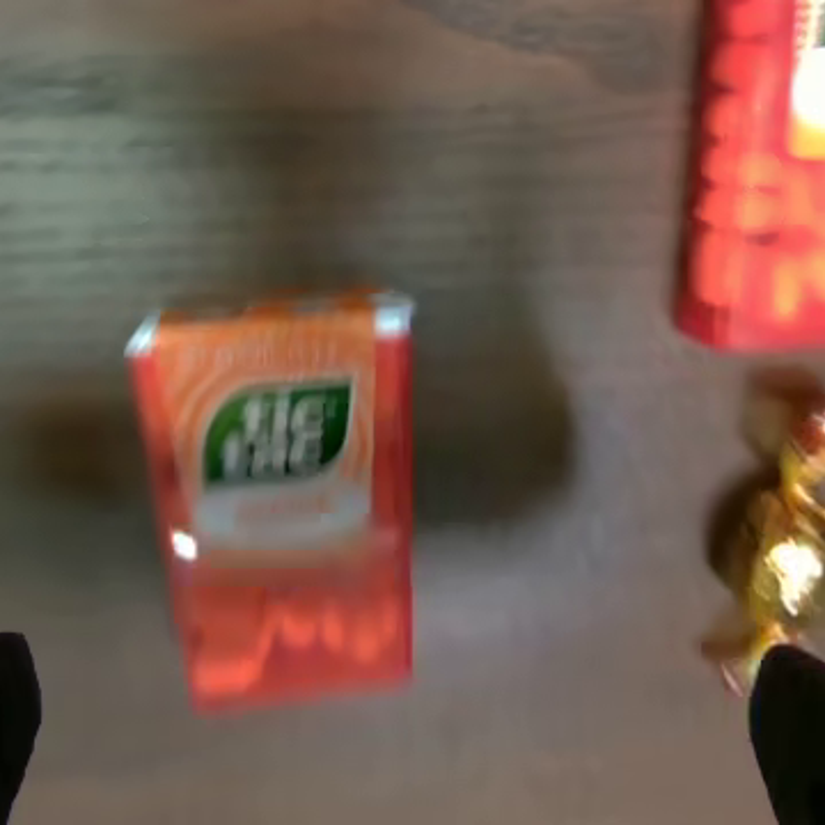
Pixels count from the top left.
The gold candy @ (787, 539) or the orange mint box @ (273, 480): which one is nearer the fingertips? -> The orange mint box.
